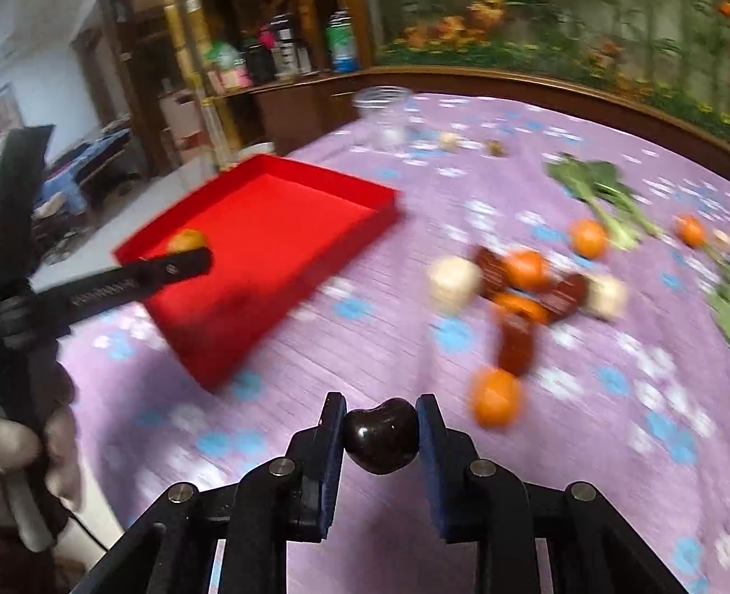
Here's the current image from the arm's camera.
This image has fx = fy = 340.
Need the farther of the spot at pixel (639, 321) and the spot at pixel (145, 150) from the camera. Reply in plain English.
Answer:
It would be the spot at pixel (145, 150).
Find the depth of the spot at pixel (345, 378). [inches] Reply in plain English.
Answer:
Roughly 8.2 inches.
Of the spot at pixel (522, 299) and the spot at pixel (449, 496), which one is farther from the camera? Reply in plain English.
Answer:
It's the spot at pixel (522, 299).
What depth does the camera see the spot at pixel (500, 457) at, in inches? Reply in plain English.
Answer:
About 6.2 inches from the camera.
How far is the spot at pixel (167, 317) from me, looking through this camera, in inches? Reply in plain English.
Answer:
The depth is 10.6 inches.
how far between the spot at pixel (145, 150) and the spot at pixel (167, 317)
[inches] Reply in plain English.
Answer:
About 150.1 inches apart.
